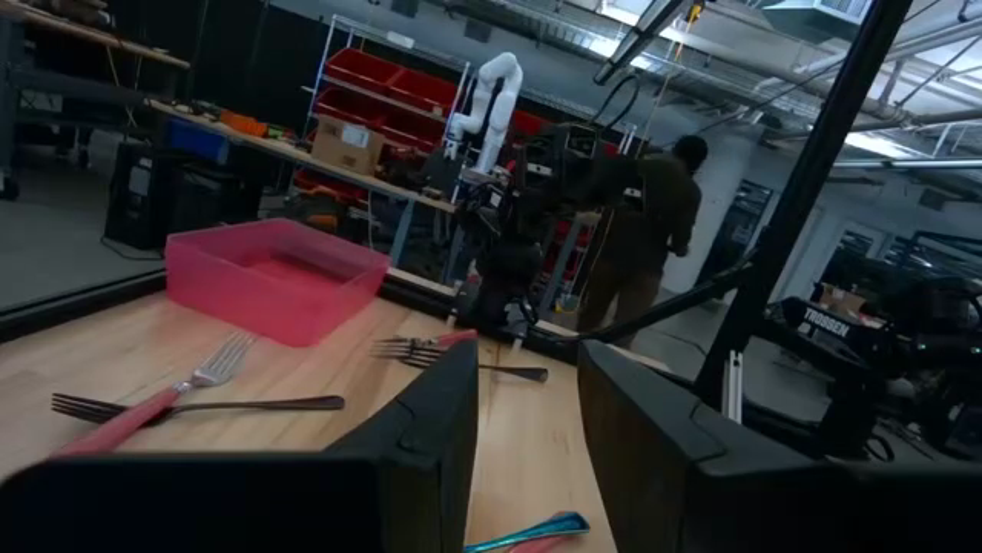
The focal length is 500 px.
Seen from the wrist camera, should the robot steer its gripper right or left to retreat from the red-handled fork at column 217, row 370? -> right
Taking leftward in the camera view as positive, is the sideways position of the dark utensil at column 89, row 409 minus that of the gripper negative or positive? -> positive
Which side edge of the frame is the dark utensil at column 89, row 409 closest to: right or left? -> left
